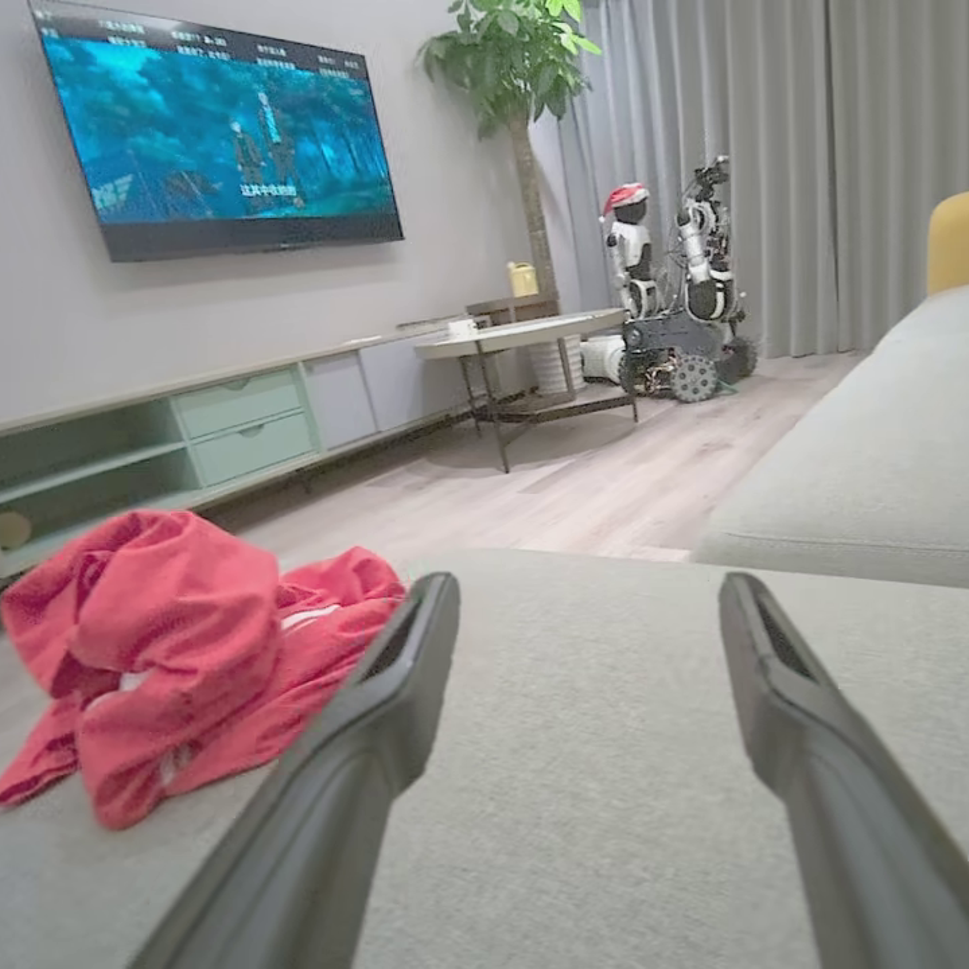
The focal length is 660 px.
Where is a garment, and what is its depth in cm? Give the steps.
Pixel: (170, 646)
Endpoints: (161, 802), (218, 527)
Span in the image = √((218 - 161)² + (802 - 527)²) = 281 px
Actual span ≈ 15.8 cm
Distance from the camera = focal length · actual span / span in the image = 660 · 15.8 / 281 = 37.1 cm
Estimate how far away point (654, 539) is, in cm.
157.6
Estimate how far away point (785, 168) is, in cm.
338.2
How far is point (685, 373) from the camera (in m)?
2.961
